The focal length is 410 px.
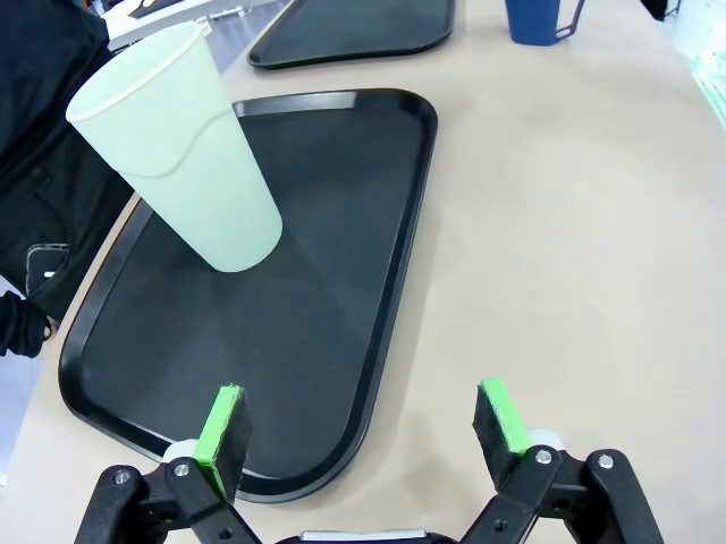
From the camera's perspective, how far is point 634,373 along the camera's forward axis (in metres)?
0.188

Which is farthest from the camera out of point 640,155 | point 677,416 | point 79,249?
point 79,249

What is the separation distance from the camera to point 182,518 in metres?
0.086

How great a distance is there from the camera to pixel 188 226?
23.6 cm

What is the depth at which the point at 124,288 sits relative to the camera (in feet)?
0.988

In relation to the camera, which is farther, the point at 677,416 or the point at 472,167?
the point at 472,167

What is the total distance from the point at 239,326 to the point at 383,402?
10.6 centimetres

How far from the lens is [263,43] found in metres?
0.495

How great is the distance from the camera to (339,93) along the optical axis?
1.186 ft

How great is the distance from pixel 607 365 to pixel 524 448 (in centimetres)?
13.6

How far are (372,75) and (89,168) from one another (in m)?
0.345

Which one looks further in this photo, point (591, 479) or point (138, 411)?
point (138, 411)

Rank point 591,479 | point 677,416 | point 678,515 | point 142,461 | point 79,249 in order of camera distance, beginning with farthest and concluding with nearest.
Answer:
1. point 79,249
2. point 142,461
3. point 677,416
4. point 678,515
5. point 591,479

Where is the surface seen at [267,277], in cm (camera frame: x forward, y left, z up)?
(27.4, 6.5, 0.1)

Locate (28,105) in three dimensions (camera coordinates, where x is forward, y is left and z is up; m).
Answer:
(0.308, 0.360, 0.187)

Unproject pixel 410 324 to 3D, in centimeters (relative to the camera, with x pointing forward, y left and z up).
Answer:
(23.6, -2.8, -2.7)

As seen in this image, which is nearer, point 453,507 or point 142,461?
point 453,507

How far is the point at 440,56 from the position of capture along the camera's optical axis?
0.393 metres

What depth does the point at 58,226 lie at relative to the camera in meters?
0.396

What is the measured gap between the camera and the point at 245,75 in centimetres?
46.2

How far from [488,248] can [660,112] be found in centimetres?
24.5

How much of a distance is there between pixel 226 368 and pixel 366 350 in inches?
3.51

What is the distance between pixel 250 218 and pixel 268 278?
4.4 centimetres
